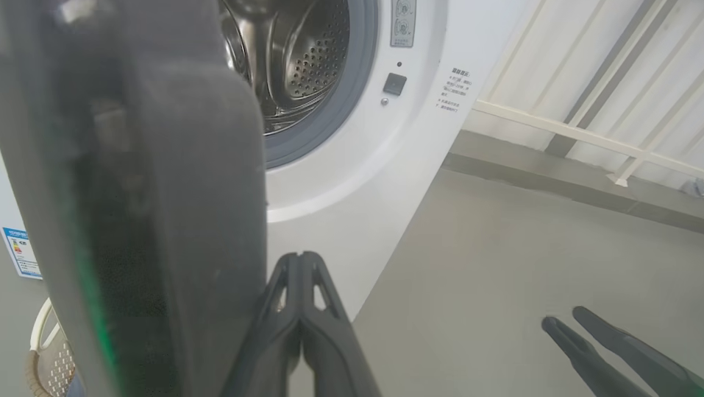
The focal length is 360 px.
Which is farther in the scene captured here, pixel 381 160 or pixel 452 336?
pixel 452 336

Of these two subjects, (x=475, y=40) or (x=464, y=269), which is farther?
(x=464, y=269)

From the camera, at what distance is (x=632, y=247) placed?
51.73 inches

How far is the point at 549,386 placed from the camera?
73.6cm

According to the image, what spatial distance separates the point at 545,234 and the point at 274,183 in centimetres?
100.5

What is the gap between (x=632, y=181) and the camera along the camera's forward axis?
160.5cm

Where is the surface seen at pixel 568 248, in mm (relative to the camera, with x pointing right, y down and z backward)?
(647, 152, -1168)

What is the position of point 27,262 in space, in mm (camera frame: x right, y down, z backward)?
(-497, 99, -496)

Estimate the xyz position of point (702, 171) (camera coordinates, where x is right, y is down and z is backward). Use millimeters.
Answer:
(1419, -108, -1580)

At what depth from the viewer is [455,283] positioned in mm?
879

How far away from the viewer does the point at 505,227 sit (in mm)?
1150

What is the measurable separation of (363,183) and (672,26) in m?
1.38

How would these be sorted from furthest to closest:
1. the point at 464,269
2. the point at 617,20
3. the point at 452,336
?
the point at 617,20
the point at 464,269
the point at 452,336

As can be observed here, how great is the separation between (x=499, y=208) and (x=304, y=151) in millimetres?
949

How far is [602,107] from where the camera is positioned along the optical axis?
4.628ft

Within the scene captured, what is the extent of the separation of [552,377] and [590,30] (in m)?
1.10

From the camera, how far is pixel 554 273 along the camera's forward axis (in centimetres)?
104.1

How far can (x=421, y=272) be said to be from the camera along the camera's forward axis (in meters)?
0.87

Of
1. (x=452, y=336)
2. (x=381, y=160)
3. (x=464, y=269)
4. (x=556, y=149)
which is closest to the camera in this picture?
(x=381, y=160)

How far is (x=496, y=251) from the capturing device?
1033 millimetres

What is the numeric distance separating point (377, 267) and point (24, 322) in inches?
21.45

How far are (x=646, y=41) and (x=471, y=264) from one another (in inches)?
39.28

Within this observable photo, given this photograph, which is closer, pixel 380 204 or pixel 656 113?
pixel 380 204
